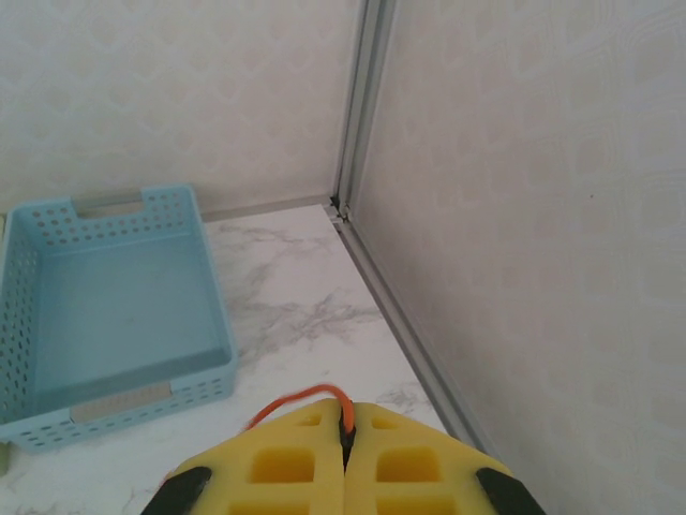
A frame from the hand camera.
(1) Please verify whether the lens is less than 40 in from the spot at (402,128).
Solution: yes
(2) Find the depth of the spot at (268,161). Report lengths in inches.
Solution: around 25.7 in
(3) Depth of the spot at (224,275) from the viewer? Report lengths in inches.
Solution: around 22.8 in
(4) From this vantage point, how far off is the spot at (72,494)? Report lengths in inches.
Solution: around 15.1 in
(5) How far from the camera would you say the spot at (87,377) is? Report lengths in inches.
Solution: around 17.9 in
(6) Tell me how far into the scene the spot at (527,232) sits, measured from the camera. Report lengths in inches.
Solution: around 15.8 in
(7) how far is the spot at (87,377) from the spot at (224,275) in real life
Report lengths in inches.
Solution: around 7.9 in
